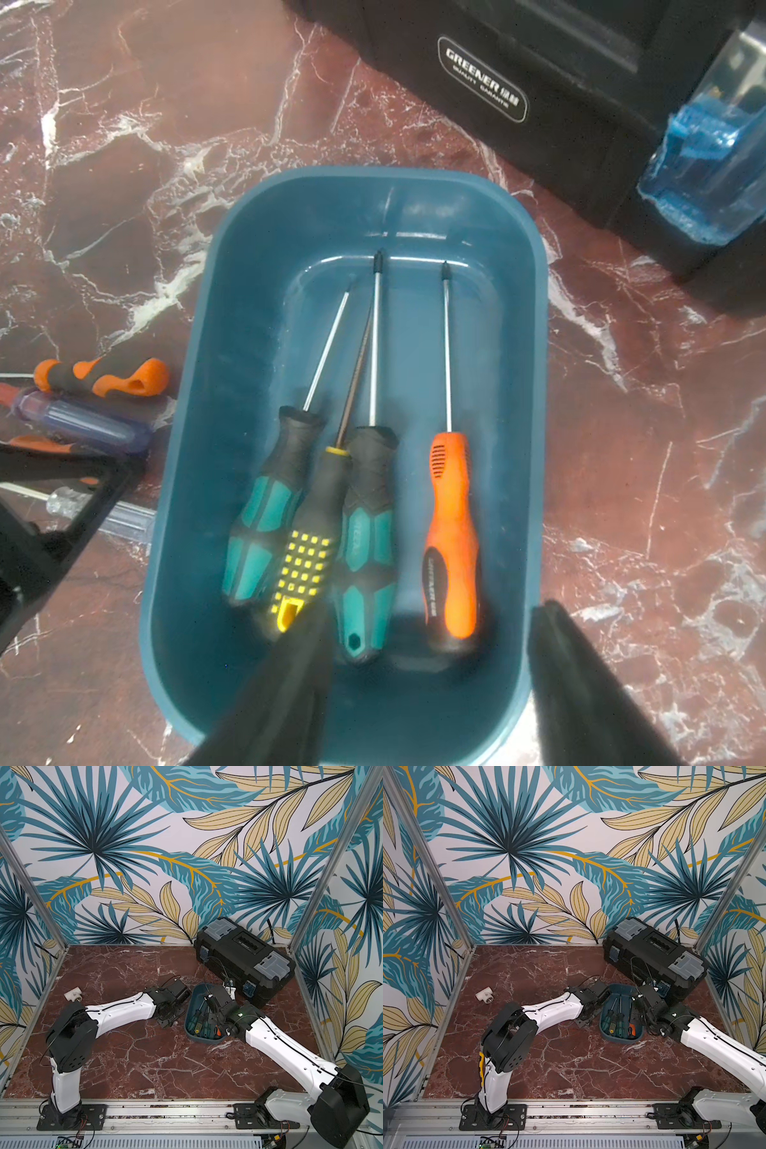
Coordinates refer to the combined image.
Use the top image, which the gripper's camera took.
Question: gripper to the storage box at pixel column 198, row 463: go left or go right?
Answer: Left.

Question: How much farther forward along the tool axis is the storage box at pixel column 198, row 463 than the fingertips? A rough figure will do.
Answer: Roughly 4 in.

